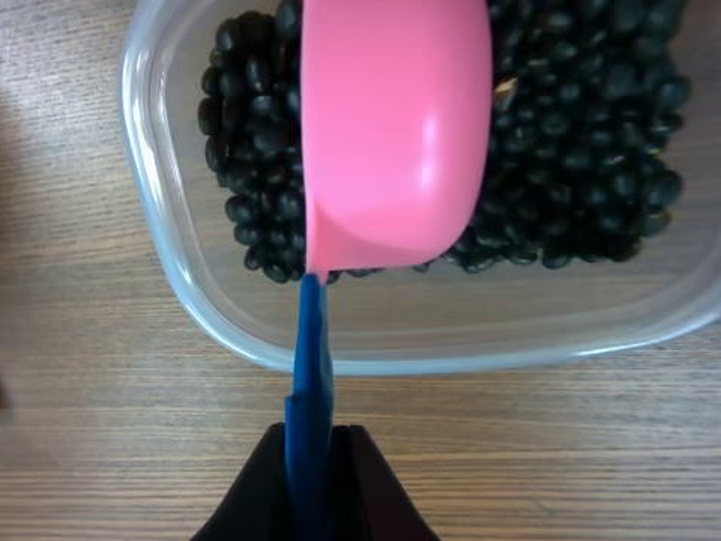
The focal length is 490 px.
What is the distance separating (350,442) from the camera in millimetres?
82

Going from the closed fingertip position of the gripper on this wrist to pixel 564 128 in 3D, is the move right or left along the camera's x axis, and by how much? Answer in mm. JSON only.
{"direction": "right", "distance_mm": 71}

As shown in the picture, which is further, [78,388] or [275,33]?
[78,388]

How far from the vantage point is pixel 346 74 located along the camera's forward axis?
116 mm

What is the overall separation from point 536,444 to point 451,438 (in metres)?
0.040

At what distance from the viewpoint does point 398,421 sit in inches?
9.57

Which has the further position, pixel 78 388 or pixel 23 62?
pixel 78 388

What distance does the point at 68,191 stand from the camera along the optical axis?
208 millimetres

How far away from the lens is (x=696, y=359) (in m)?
0.219

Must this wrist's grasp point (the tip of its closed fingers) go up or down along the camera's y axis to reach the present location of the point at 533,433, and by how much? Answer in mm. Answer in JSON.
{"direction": "down", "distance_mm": 43}

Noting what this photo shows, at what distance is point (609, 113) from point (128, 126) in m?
0.136

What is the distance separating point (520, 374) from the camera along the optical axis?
0.228 metres

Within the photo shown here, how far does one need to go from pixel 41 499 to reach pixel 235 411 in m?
0.158

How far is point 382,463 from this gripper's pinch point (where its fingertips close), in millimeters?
22

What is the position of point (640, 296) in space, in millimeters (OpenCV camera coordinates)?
(115, 11, 209)

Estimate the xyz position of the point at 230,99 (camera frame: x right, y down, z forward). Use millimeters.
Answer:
(-39, -51, 143)

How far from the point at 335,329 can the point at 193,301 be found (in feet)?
0.313

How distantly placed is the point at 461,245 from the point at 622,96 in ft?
0.210

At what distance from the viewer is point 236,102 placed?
0.143m

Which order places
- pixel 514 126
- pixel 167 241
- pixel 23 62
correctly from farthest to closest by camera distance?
pixel 23 62 → pixel 514 126 → pixel 167 241

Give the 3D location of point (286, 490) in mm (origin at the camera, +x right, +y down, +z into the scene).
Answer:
(-11, 33, 73)

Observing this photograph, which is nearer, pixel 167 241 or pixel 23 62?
pixel 167 241

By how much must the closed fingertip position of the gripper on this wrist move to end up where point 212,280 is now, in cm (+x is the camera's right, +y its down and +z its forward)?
(-3.7, -3.2, 5.0)

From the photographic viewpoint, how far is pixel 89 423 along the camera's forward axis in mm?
260

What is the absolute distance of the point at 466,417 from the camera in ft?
0.784

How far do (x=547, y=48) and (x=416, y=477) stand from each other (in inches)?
8.11

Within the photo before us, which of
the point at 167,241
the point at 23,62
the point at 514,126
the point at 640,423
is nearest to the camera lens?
the point at 167,241
